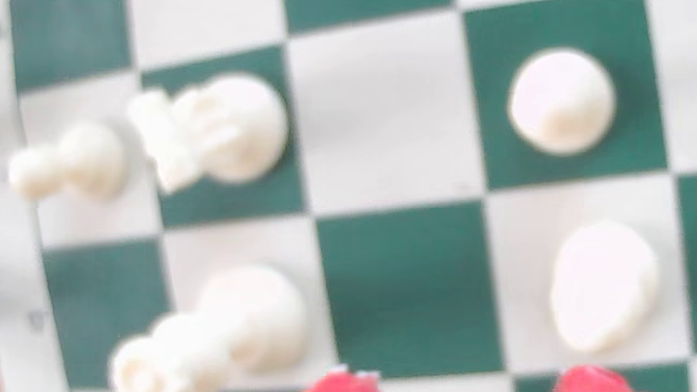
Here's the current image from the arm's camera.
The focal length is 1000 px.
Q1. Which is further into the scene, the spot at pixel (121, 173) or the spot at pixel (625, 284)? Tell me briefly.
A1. The farther one is the spot at pixel (121, 173).

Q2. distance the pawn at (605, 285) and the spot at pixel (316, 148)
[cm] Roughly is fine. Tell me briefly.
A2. Close to 7 centimetres.

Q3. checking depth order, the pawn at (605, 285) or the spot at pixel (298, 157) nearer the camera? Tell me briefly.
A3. The pawn at (605, 285) sits closer.

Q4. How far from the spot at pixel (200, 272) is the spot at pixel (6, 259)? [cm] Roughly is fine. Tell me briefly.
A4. I get 6 centimetres.

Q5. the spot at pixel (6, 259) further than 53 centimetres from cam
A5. no

